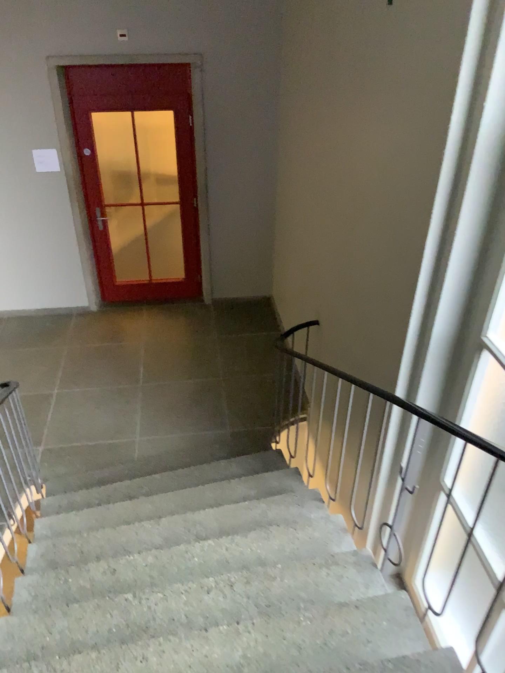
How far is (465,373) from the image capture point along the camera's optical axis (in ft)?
8.21

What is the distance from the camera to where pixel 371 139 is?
2.83m

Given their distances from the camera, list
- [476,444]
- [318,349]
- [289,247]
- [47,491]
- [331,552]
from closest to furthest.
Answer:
[476,444] < [331,552] < [47,491] < [318,349] < [289,247]

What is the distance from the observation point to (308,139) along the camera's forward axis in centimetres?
414

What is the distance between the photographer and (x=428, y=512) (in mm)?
2908

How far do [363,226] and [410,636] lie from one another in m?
1.97

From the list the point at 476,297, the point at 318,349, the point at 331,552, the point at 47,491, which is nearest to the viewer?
the point at 476,297

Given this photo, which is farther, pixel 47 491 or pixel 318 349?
pixel 318 349

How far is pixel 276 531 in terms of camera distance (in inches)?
113

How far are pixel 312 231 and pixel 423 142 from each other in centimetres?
196

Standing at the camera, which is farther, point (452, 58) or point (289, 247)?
point (289, 247)

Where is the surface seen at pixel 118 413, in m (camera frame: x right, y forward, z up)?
(-1.11, 4.66, -0.70)

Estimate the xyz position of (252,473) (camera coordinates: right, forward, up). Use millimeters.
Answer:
(7, 3672, -944)

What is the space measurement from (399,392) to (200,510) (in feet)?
4.42

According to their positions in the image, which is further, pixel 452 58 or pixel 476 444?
pixel 476 444

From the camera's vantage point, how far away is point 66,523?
322cm

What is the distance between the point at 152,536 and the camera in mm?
2928

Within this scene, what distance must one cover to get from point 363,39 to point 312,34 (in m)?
1.14

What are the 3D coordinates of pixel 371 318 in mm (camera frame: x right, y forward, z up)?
(652, 3059, 61)

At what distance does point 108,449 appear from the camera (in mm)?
4254

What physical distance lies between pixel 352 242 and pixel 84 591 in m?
2.28

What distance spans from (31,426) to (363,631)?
3.16 m

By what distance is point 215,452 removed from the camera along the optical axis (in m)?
4.23
